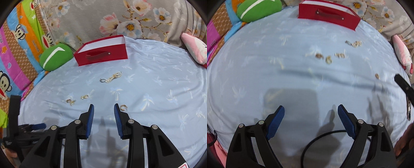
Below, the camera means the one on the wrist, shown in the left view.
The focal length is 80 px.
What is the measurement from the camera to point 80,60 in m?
0.48

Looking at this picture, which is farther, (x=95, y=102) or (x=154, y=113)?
(x=95, y=102)

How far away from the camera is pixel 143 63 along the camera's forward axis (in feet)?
1.13

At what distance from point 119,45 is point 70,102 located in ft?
1.15

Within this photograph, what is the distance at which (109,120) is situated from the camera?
0.18 m

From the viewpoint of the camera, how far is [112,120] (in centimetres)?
17.7

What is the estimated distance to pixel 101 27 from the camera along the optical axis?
21.49 inches

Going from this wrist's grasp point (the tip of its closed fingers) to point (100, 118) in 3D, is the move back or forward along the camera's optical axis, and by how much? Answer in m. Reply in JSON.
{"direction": "forward", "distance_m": 0.062}

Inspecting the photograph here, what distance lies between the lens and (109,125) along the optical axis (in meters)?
0.17

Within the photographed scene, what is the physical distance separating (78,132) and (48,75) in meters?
0.70

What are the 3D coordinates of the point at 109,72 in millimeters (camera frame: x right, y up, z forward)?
(22, 64, 349)

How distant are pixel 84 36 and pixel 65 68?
0.35m

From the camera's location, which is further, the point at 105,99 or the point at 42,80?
the point at 42,80

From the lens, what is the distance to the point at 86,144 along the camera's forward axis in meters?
0.14

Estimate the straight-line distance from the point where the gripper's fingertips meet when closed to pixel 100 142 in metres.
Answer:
0.08

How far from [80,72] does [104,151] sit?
39.4 centimetres

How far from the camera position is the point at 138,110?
17.9cm

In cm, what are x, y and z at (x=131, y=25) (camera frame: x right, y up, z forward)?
(21.8, 49.1, 47.8)

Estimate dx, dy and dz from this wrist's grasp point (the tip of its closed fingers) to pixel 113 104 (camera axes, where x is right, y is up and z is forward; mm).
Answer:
(25, -12, 85)

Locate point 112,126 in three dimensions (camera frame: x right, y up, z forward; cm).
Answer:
(1.9, -9.0, 16.6)

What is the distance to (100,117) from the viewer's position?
0.635 ft

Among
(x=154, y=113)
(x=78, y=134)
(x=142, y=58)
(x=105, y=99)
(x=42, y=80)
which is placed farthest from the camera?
(x=42, y=80)

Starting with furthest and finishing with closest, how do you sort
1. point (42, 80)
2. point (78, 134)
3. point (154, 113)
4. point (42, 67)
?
1. point (42, 67)
2. point (42, 80)
3. point (154, 113)
4. point (78, 134)

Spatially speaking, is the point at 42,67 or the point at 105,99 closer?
the point at 105,99

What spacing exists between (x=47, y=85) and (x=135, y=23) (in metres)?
0.79

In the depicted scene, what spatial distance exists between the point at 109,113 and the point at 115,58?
338 millimetres

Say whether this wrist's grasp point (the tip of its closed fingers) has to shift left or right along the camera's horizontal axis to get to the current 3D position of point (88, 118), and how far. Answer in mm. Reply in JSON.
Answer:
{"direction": "left", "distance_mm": 19}
